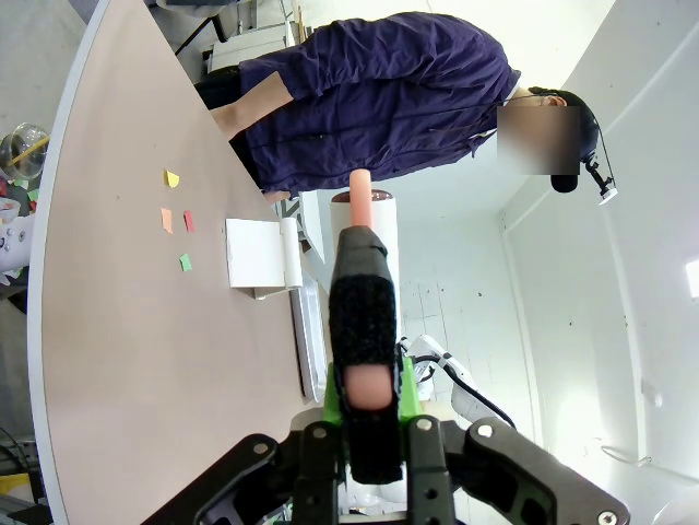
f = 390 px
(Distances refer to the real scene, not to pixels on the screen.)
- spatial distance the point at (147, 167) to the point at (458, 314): 3.8 meters.
